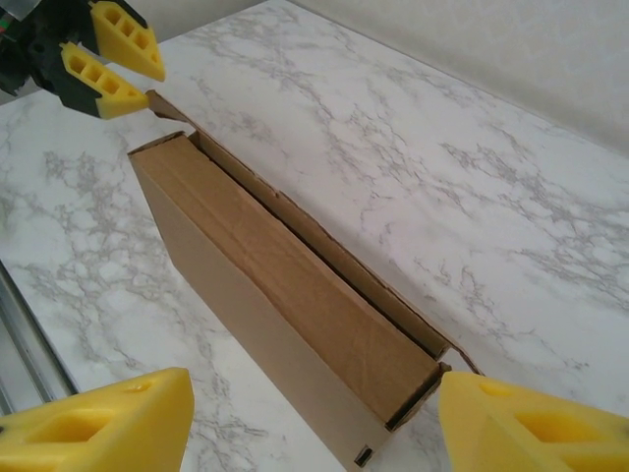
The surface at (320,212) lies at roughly 49 cm from the camera.
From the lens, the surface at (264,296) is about 24 cm away.
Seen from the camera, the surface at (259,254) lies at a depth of 26 cm.
